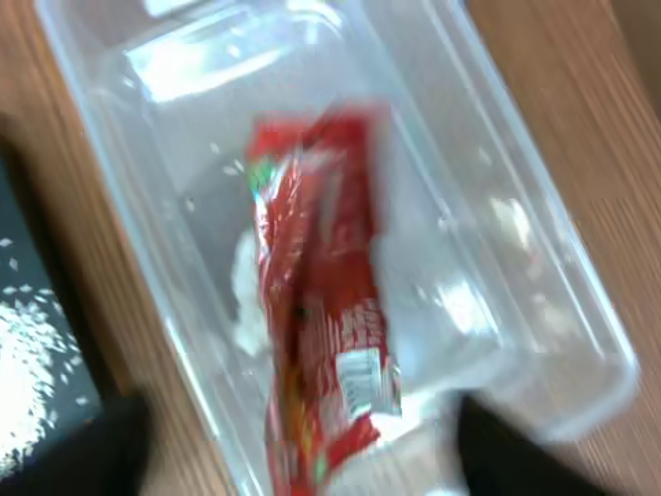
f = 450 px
range to the point at (486, 223):
320 mm
the point at (557, 474) depth (from camera):
74 mm
lens-to-point at (507, 400) distance:
306 mm
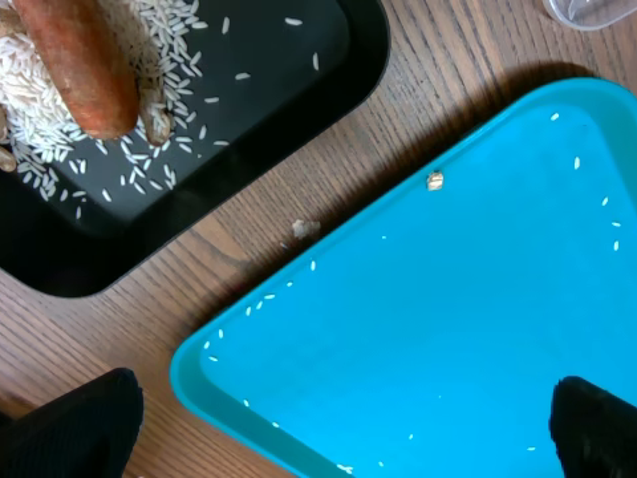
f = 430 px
range to the black tray seen at (254, 133):
202 mm
the carrot seen at (89, 67) depth (from camera):
160 mm
lens-to-point at (199, 146) distance:
205 mm
